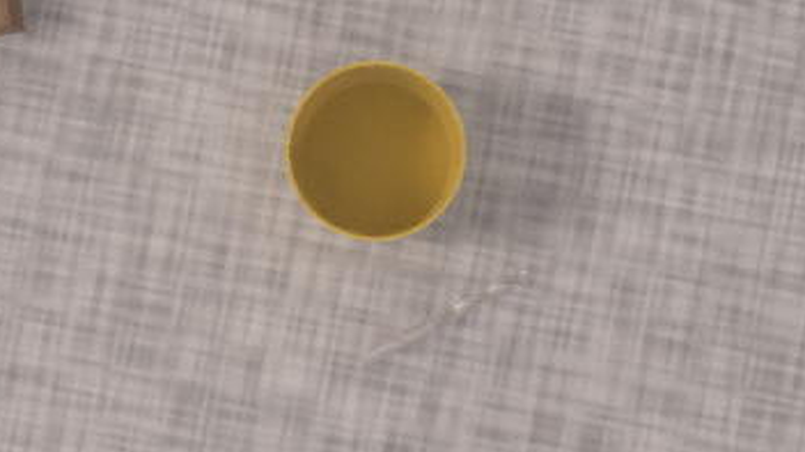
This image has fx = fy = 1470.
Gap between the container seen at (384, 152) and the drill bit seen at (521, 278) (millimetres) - 28 mm
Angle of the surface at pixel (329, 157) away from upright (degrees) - 90°
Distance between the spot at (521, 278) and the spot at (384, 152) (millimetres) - 60 mm
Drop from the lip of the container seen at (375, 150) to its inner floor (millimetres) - 38 mm
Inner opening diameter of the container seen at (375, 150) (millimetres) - 52 mm
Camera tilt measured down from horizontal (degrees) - 89°
